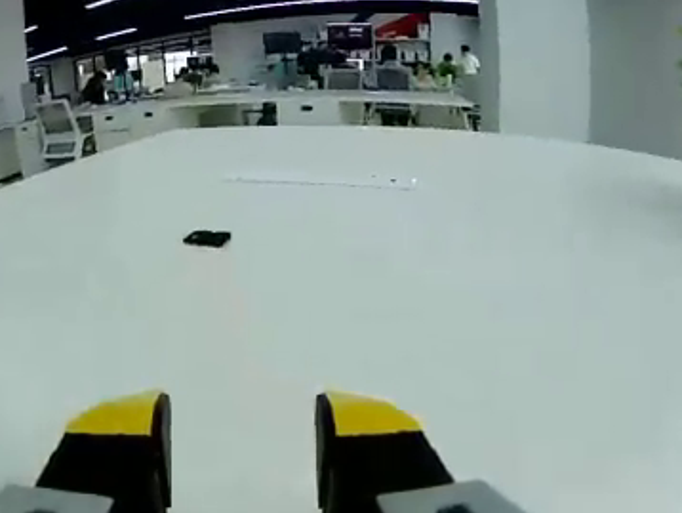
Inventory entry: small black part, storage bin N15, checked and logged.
Query: Under 20 centimeters from the camera, the spot at pixel 204,237?
Result: No.
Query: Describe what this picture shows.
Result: A gripper with yellow-and-black fingers is over a white tabletop holding a small flat black object, with an office of desks, chairs and people in the background.
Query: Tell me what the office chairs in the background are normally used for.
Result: They are normally used for sitting on while working at a desk.
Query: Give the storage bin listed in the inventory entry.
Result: The storage bin listed is N15.
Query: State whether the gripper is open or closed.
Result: The gripper is open.
